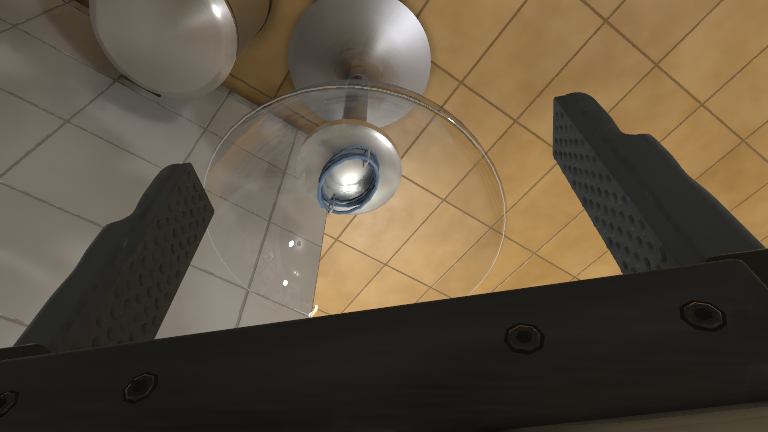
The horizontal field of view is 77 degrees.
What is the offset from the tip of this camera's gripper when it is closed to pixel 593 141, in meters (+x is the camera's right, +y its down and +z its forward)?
(0.054, 0.000, -0.035)

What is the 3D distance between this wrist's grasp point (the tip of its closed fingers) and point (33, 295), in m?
0.661

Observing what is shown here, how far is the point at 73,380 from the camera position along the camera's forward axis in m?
0.068

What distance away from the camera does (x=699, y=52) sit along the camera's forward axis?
1.235 m

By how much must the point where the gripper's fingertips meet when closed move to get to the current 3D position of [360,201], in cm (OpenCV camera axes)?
(-3.5, -0.6, 64.9)

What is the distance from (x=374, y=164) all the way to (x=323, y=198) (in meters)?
0.120

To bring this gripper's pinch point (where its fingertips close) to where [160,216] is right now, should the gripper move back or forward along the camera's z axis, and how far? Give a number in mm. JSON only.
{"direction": "back", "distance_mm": 22}

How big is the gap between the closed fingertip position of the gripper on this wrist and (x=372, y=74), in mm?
1054

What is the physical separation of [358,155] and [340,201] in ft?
0.385

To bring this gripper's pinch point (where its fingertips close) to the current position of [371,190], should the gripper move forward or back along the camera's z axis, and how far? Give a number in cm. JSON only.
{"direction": "forward", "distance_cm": 63.5}

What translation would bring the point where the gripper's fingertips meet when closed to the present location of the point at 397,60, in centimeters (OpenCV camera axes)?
(3.7, -36.8, 104.9)

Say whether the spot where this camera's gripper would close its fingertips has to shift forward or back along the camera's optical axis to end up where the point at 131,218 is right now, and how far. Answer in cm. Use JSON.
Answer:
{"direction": "back", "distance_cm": 2.5}

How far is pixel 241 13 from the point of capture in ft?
2.944

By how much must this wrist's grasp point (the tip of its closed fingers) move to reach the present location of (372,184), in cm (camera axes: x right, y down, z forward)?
(-1.5, -3.3, 64.1)

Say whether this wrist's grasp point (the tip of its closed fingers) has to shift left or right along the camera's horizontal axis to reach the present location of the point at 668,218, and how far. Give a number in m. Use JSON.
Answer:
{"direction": "right", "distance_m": 0.056}

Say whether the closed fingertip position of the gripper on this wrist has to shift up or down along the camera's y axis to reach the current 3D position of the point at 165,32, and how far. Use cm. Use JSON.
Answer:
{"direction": "up", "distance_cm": 29.3}

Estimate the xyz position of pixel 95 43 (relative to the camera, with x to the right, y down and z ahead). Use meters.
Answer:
(-0.643, -0.385, 1.078)

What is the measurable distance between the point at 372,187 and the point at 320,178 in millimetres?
85

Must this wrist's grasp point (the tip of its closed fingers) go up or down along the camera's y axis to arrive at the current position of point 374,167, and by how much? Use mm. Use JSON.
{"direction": "up", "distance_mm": 57}

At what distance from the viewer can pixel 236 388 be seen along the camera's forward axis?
0.061 metres
